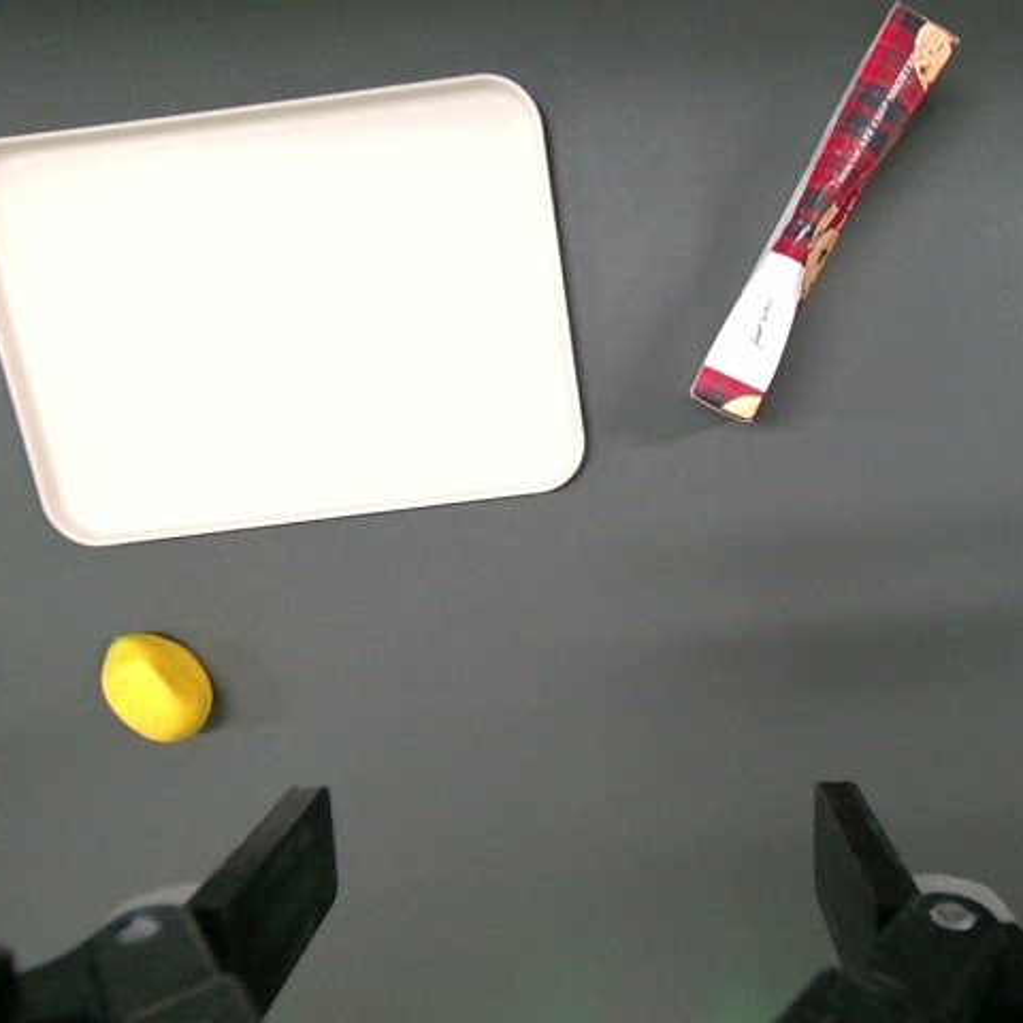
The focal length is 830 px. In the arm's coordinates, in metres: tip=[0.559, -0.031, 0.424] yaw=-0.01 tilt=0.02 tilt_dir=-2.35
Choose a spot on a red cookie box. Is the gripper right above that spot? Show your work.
Red cookie box: at (827, 207)
Spot straight below the gripper: (617, 487)
Error right in the picture: about 0.119 m
Error up in the picture: about 0.167 m
Picture right, in the arm's axes = (cos(yaw), sin(yaw)) = (cos(-0.01), sin(-0.01)) = (1.000, -0.010)
Picture up, in the arm's axes = (-sin(yaw), cos(yaw)) = (0.010, 1.000)
Move = error right * picture right + error up * picture up = 0.119 * (1.000, -0.010) + 0.167 * (0.010, 1.000) = (0.121, 0.166) m
New position = tip + move = (0.559, -0.031) + (0.121, 0.166) = (0.680, 0.135) m
Distance to move = sqrt(0.121^2 + 0.166^2) = 0.205 m
Lined up (within 0.02 m)? 0.205 >= 0.02, so no
